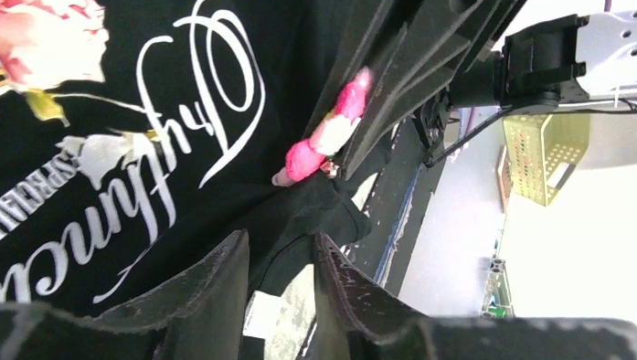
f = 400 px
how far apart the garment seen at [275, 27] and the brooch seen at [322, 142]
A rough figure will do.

Approximately 109 mm.

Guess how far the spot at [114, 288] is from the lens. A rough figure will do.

I'd estimate 158 mm.

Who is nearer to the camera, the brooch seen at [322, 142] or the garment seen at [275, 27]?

Going with the brooch.

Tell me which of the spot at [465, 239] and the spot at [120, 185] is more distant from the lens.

The spot at [465, 239], I'd say.

